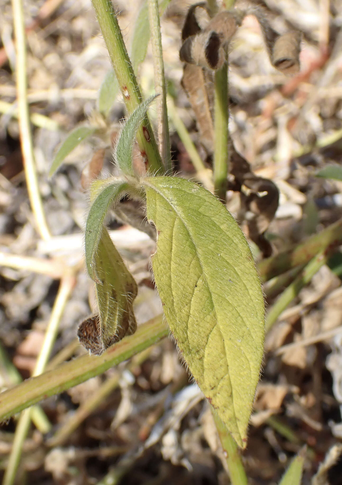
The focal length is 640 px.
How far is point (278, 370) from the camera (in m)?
0.195
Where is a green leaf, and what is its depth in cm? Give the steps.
Location: (209, 295)
Opposite edges: (176, 178), (244, 444)
Span in the image = sqrt((244 - 176)**2 + (444 - 178)**2) = 275 px
True span ~ 4.7 cm
Distance from the camera = focal length * true span / span in the image = 640 * 4.7 / 275 = 10.9 cm
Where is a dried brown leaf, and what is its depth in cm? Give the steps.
Location: (200, 102)
Opposite edges: (190, 64), (210, 152)
Span in the image = sqrt((210 - 190)**2 + (152 - 64)**2) = 90 px
True span ~ 2.1 cm
Distance from the camera = focal length * true span / span in the image = 640 * 2.1 / 90 = 14.9 cm
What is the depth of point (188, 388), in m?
0.187
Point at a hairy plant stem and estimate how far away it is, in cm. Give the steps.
Location: (221, 132)
Opposite edges: (222, 201), (226, 62)
Span in the image = sqrt((226 - 222)**2 + (201 - 62)**2) = 139 px
True span ~ 3.2 cm
Distance from the camera = focal length * true span / span in the image = 640 * 3.2 / 139 = 14.7 cm
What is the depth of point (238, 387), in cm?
10.8
